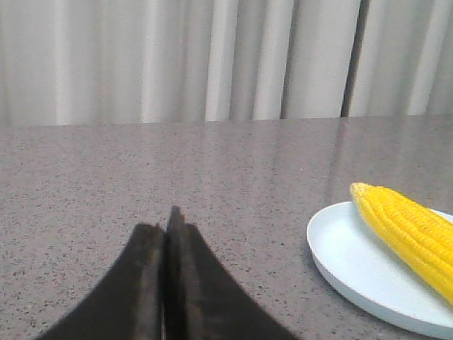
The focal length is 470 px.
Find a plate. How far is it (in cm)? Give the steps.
Location: (355, 262)
Edges: (313, 215), (436, 337)
Size in the image = √((436 − 313)² + (337 − 215)²) = 173 px
Physical size ≈ 14.4 cm
Depth = focal length × physical size / size in the image = 470 × 14.4 / 173 = 39.1 cm
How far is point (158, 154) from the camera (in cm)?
64.2
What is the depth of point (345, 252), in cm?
42.9
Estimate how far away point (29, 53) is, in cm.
71.1
